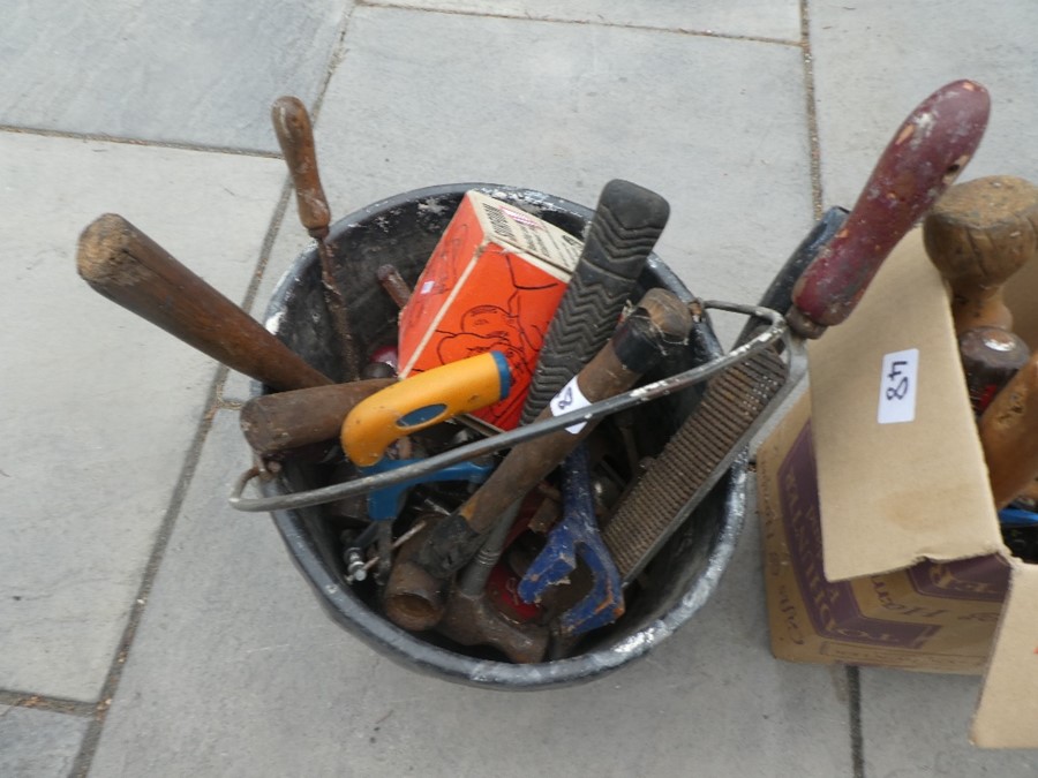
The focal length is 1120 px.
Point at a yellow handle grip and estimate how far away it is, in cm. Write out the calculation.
Pixel: (423, 403)
Opposite edges: (341, 442), (508, 363)
Size in pixels = √((508 - 341)² + (442 - 363)²) = 185 px
True size ≈ 10.4 cm
Distance from the camera = focal length × true size / size in pixels = 1120 × 10.4 / 185 = 63.0 cm
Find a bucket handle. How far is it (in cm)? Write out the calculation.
Pixel: (528, 429)
Opposite edges: (233, 507), (787, 332)
Size in pixels = √((787 - 233)² + (507 - 332)²) = 581 px
True size ≈ 30.8 cm
Distance from the camera = focal length × true size / size in pixels = 1120 × 30.8 / 581 = 59.4 cm
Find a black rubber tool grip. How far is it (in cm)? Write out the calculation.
Pixel: (598, 287)
Opposite edges: (528, 423), (644, 188)
Size in pixels = √((644 - 528)² + (423 - 188)²) = 262 px
True size ≈ 15.7 cm
Distance from the camera = focal length × true size / size in pixels = 1120 × 15.7 / 262 = 67.1 cm
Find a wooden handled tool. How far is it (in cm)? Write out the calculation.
Pixel: (807, 317)
Opposite edges: (617, 566), (977, 85)
Size in pixels = √((977 - 617)² + (566 - 85)²) = 601 px
True size ≈ 33.0 cm
Distance from the camera = focal length × true size / size in pixels = 1120 × 33.0 / 601 = 61.5 cm
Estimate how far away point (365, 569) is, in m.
0.739
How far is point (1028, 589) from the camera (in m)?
0.580
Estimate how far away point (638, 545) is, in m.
0.716
